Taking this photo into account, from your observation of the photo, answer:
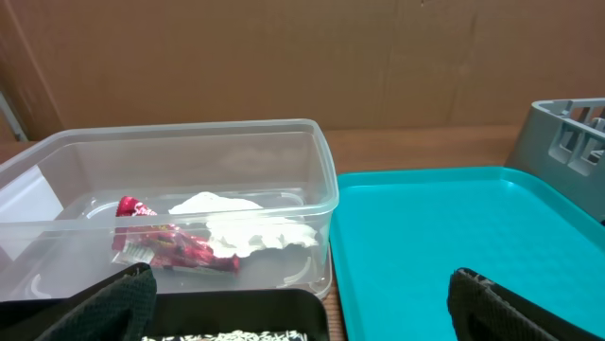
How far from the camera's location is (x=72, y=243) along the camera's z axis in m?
0.24

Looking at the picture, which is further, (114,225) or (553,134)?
(553,134)

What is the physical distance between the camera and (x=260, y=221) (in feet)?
0.76

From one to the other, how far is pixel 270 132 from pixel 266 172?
0.201 feet

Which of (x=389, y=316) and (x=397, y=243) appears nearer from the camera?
(x=389, y=316)

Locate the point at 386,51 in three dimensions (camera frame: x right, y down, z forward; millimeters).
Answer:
(151, -218, 557)

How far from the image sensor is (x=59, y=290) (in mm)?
284

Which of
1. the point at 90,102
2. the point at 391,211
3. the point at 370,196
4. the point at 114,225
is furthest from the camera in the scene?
the point at 90,102

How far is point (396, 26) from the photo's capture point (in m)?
0.54

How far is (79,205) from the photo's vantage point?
384 mm

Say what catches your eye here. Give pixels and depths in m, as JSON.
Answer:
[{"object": "wrapper", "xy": [175, 245], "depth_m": 0.252}, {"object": "napkin", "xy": [250, 230], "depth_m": 0.246}]

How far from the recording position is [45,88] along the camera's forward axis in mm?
593

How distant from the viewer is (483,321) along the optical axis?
7.9 cm

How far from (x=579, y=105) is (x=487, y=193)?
20.1 centimetres

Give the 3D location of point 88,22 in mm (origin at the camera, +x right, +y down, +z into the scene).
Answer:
(-372, -258, 526)

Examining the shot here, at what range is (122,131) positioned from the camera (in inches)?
14.65

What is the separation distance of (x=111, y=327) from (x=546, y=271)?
0.37 m

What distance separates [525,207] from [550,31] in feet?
1.25
